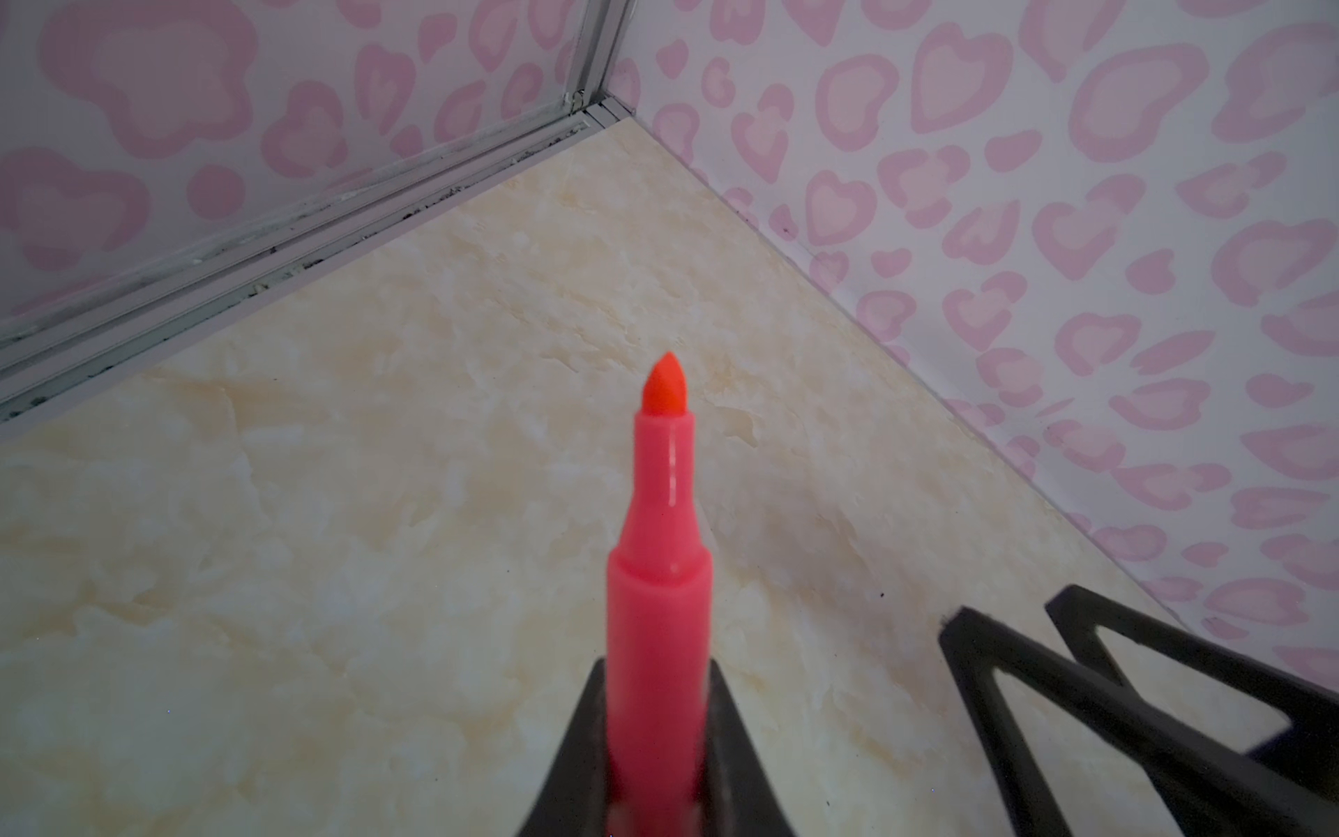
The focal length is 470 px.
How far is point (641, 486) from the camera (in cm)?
6.1
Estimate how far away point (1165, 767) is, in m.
0.104
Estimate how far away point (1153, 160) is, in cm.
36.4
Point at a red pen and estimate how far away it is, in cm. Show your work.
Pixel: (676, 684)
Edge pixels: (606, 594), (710, 595)
Size in pixels = sqrt((710 - 606)^2 + (595 - 594)^2) = 104 px
True size: about 1.4 cm
Depth = focal length * true size / size in pixels = 470 * 1.4 / 104 = 6.3 cm
